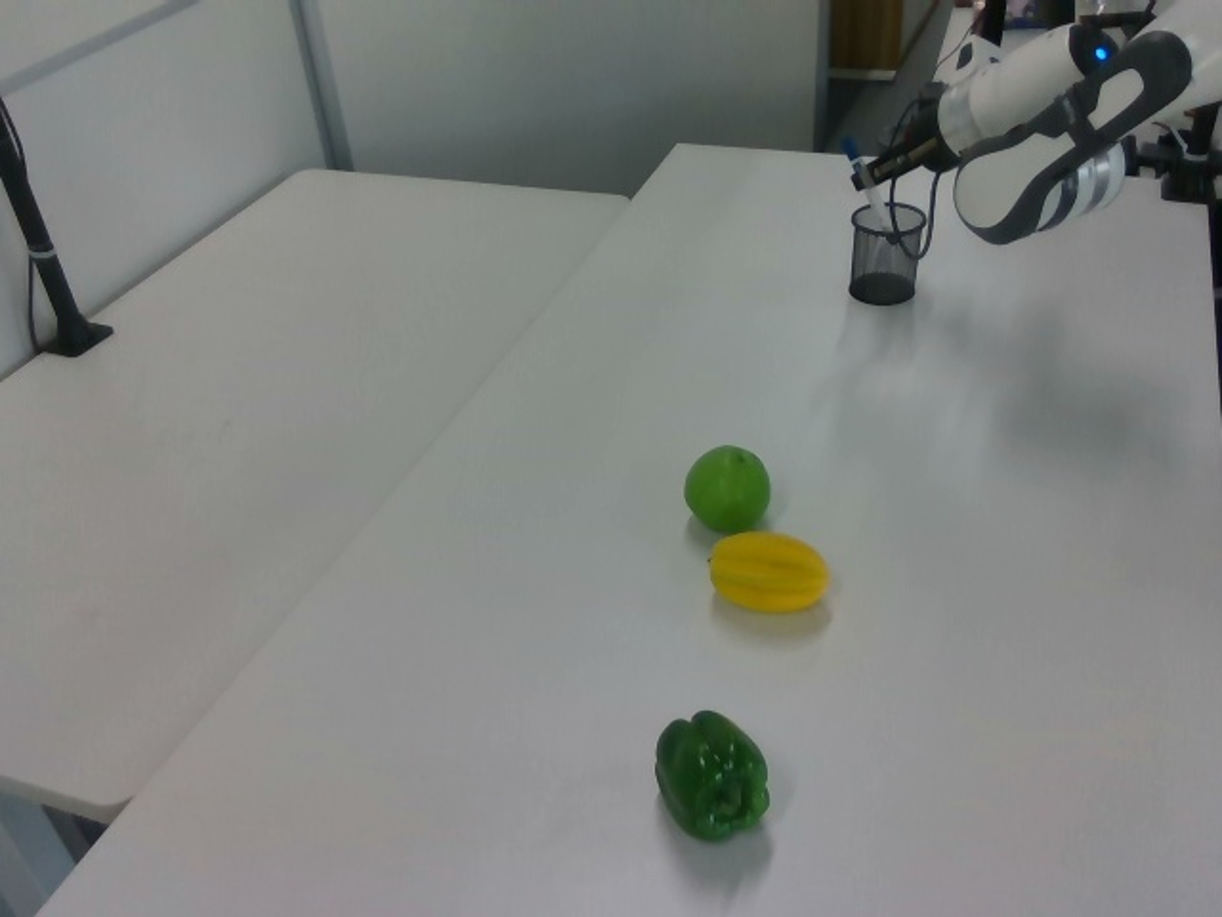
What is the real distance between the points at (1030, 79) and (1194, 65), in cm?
19.0
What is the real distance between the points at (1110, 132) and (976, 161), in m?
0.133
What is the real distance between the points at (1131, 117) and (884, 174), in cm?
35.2
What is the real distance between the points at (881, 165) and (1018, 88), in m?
0.201
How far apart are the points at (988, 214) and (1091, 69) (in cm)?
15.9
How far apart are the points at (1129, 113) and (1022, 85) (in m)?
0.163
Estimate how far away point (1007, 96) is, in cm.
114.5
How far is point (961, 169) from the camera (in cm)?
112.7
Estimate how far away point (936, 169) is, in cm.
128.7
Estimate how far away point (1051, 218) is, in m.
1.118
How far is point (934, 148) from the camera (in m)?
1.259
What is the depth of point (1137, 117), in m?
0.984
